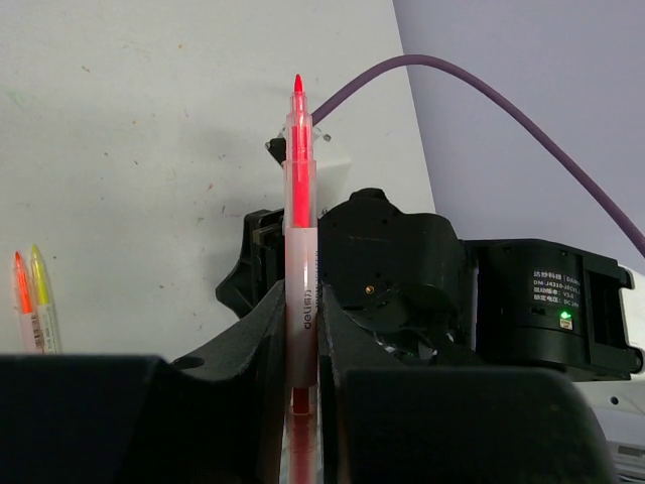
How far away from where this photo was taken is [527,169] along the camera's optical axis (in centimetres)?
70.8

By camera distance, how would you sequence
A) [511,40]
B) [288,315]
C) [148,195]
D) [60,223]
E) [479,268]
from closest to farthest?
[288,315]
[479,268]
[60,223]
[148,195]
[511,40]

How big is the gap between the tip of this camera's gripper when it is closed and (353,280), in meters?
0.04

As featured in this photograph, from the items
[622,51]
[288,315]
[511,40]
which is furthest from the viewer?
[511,40]

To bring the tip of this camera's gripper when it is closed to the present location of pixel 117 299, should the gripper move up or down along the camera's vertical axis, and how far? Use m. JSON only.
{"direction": "down", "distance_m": 0.030}

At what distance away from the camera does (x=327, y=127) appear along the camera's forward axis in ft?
1.88

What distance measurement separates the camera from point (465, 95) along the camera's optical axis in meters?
0.76

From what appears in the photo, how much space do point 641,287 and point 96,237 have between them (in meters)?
0.39

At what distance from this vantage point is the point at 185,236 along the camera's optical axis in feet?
1.27

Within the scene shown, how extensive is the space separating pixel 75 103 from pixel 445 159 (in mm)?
665

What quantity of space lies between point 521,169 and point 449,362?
2.026ft

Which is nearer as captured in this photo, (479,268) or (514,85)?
(479,268)

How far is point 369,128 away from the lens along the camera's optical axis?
65.5 cm

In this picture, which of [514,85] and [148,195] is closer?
[148,195]

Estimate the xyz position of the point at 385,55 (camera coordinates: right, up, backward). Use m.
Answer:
(0.120, 0.350, -0.729)

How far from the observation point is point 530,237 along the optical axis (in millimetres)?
718

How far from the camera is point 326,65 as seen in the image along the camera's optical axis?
0.59m

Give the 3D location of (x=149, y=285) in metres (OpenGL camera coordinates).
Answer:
(-0.155, -0.037, -0.355)

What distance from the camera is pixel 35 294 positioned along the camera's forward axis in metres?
0.29

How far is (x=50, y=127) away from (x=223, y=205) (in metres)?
0.17

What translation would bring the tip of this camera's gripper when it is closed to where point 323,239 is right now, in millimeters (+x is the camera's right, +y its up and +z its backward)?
(7, 20, -47)

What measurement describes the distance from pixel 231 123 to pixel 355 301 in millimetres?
339

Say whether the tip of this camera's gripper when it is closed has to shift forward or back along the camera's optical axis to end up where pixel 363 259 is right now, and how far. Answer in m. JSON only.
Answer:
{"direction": "forward", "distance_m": 0.033}

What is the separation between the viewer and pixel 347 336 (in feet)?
0.30

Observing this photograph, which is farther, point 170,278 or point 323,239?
point 170,278

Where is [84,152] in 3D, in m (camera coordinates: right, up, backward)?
(-0.201, 0.078, -0.331)

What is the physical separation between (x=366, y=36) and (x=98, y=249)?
57.9 centimetres
